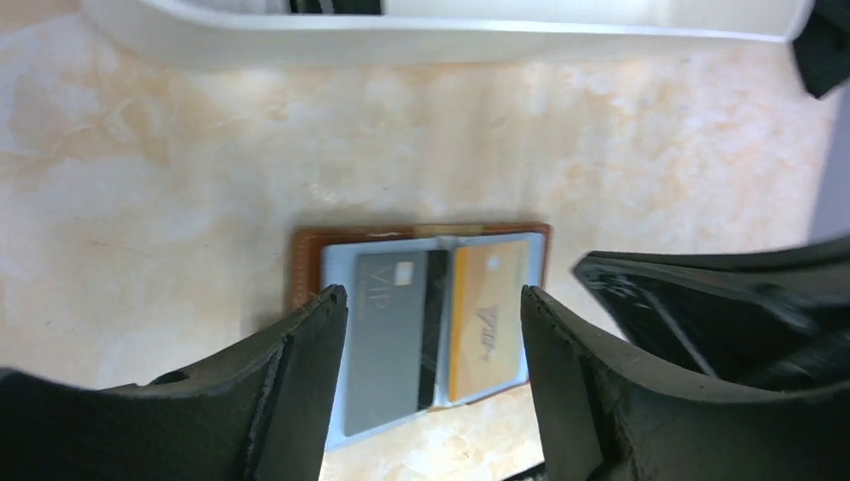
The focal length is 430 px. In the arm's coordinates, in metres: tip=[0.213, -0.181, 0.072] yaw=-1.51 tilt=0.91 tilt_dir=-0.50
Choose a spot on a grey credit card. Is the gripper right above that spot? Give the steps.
Grey credit card: at (391, 275)
Spot straight below the gripper: (369, 271)
Offset right in the image ≈ 0.011 m
Offset up in the image ≈ -0.003 m
Image right, in the arm's axes = (cos(yaw), sin(yaw)) = (cos(-1.51), sin(-1.51)) = (0.061, -0.998)
Image up, in the arm's axes = (-sin(yaw), cos(yaw)) = (0.998, 0.061)
Move = offset right × image right + offset up × image up = 0.011 × (0.061, -0.998) + (-0.003) × (0.998, 0.061) = (-0.002, -0.011) m
Target = tip + move = (0.213, -0.181) + (-0.002, -0.011) = (0.211, -0.192) m
Distance to move = √((-0.002)² + (-0.011)²) = 0.011 m
Lined up (within 0.02 m)? 0.011 < 0.02, so yes
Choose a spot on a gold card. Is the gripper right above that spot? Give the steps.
Gold card: at (491, 266)
Spot straight below the gripper: (369, 271)
Offset right in the image ≈ 0.074 m
Offset up in the image ≈ -0.006 m
Image right, in the arm's axes = (cos(yaw), sin(yaw)) = (cos(-1.51), sin(-1.51)) = (0.061, -0.998)
Image up, in the arm's axes = (-sin(yaw), cos(yaw)) = (0.998, 0.061)
Move = offset right × image right + offset up × image up = 0.074 × (0.061, -0.998) + (-0.006) × (0.998, 0.061) = (-0.001, -0.074) m
Target = tip + move = (0.213, -0.181) + (-0.001, -0.074) = (0.212, -0.255) m
Distance to move = √((-0.001)² + (-0.074)²) = 0.074 m
Lined up (within 0.02 m)? 0.074 ≥ 0.02, so no
